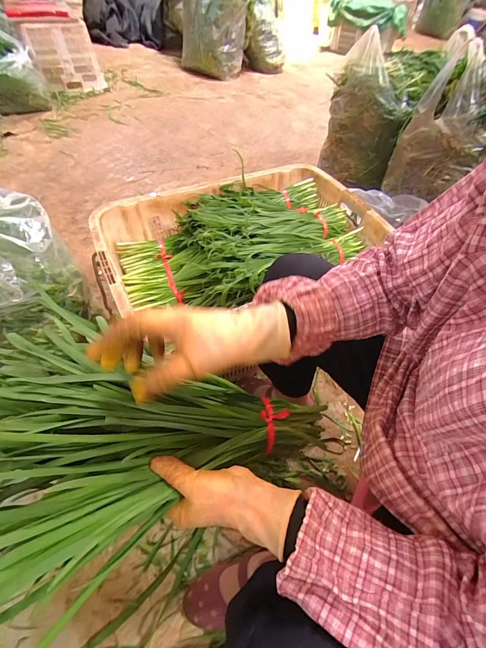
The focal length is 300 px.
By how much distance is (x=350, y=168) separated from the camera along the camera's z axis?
4.151 ft

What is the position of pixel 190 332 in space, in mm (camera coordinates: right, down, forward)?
(-50, 9, 292)

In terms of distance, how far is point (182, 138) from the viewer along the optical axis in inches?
69.64

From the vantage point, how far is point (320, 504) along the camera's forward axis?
0.293 metres

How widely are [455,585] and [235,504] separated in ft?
0.648

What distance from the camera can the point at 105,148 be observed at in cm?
166.7

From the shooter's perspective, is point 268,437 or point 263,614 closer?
point 263,614

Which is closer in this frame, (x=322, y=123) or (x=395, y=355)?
(x=395, y=355)

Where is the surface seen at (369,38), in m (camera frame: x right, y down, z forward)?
(0.424, -0.945, 1.021)

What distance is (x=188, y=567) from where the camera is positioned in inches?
24.11

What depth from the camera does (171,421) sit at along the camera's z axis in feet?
1.177

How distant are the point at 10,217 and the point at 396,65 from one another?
1.317 metres

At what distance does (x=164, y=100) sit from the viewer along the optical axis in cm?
208.3

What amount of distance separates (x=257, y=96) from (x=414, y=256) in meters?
2.362

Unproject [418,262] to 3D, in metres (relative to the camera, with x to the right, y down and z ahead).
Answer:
(0.182, -0.063, 0.307)

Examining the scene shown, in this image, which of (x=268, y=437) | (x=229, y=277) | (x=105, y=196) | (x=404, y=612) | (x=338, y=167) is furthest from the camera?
(x=105, y=196)

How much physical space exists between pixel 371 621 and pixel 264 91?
2723 millimetres

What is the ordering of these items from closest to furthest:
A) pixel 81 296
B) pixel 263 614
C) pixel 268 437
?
1. pixel 263 614
2. pixel 268 437
3. pixel 81 296

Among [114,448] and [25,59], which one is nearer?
[114,448]

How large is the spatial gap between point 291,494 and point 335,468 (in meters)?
0.481

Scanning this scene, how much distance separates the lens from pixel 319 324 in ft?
1.089

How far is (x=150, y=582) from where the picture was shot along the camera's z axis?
59.4cm

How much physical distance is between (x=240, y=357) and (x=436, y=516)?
256 mm
